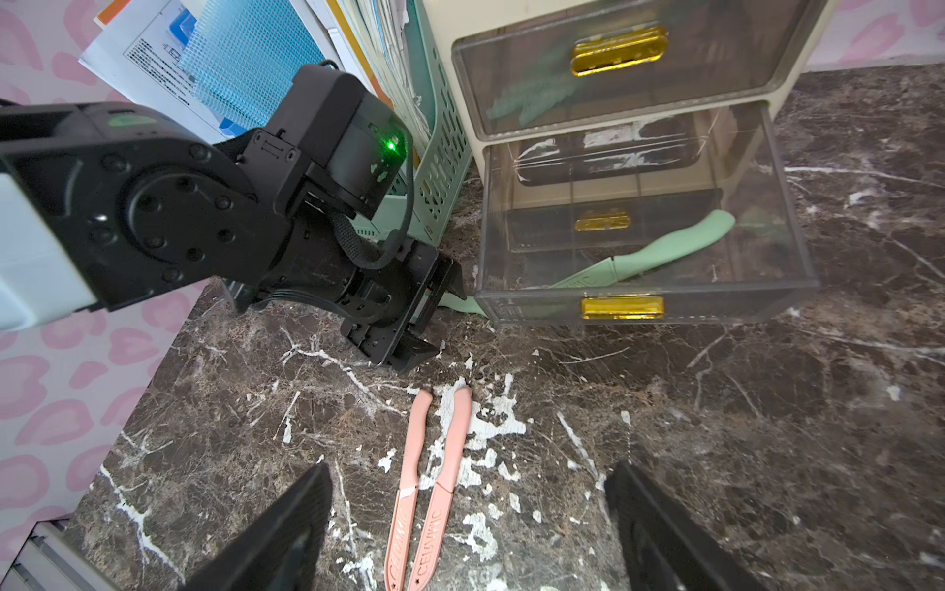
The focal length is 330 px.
- Tell me if the shut top drawer located at 531,98 is further right than the fingers.
- yes
- How deep is the shut top drawer located at 531,98 relative to the fingertips, in the gripper's pointing direction (cm)? A rough figure will do.
- 19 centimeters
